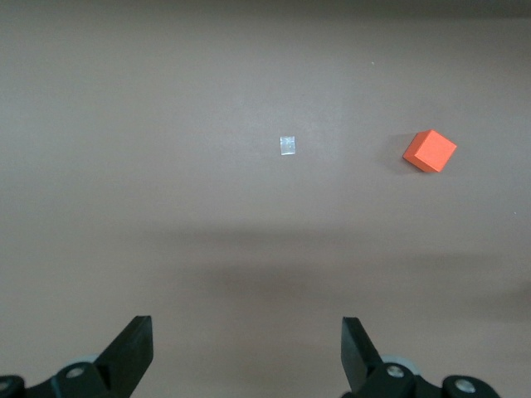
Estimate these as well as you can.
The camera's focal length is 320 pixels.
The real-world width of the red block is close to 6.1 cm.
